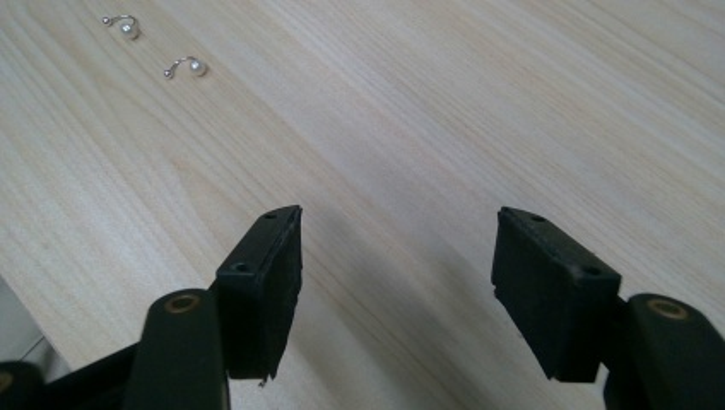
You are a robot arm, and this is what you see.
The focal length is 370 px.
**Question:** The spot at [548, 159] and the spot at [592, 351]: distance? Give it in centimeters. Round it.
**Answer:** about 8 cm

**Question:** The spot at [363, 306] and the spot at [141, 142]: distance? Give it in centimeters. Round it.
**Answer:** about 10 cm

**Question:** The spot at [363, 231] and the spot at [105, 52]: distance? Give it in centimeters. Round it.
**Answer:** about 13 cm

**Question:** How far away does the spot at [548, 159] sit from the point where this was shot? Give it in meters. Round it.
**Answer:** about 0.13 m

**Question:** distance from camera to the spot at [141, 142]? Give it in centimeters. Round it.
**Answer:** about 14 cm

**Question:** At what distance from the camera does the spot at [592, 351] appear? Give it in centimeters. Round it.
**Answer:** about 7 cm

